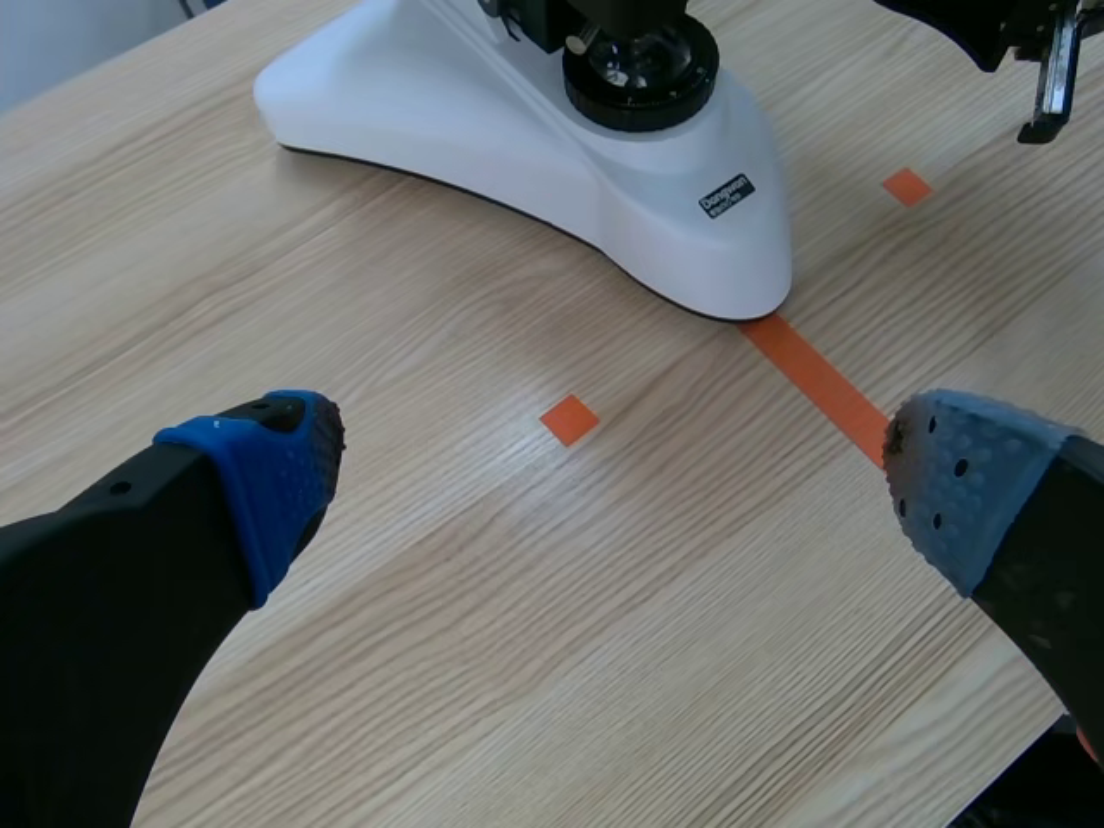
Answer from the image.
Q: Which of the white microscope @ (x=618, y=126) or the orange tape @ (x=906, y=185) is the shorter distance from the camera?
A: white microscope
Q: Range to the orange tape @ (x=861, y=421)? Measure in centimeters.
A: 29.5
